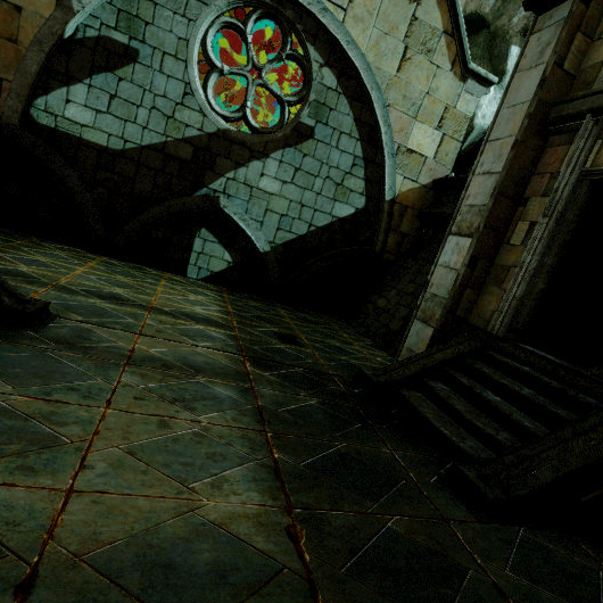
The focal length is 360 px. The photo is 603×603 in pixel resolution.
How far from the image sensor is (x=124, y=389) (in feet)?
10.9

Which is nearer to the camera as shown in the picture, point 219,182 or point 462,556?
point 462,556

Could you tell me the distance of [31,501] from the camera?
193 centimetres

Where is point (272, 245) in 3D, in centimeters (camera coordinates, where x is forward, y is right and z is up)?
(971, -78, 147)

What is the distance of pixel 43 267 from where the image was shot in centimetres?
613

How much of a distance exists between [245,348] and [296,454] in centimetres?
251

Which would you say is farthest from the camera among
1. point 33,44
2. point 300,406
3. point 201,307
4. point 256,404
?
point 33,44

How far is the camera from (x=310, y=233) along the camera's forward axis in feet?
32.5

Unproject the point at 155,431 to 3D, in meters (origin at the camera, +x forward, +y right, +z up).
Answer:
(2.87, -1.19, -1.06)

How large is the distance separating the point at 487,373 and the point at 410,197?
6.48m

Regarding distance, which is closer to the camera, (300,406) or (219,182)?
(300,406)

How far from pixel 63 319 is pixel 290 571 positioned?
396 cm

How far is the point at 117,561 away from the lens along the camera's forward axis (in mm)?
1767

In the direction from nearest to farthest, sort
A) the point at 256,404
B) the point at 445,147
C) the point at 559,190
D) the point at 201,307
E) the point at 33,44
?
the point at 256,404 < the point at 559,190 < the point at 201,307 < the point at 33,44 < the point at 445,147

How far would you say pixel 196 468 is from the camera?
262 cm

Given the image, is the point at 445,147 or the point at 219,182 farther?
the point at 445,147

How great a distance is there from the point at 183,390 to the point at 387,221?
323 inches

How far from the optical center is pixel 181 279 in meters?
8.82

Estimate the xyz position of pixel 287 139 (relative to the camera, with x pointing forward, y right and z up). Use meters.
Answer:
(9.19, -0.37, 3.97)

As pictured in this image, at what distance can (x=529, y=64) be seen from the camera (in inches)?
243

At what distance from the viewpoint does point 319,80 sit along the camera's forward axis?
29.7 ft

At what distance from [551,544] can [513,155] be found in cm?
537

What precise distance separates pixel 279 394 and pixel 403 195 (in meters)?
7.82
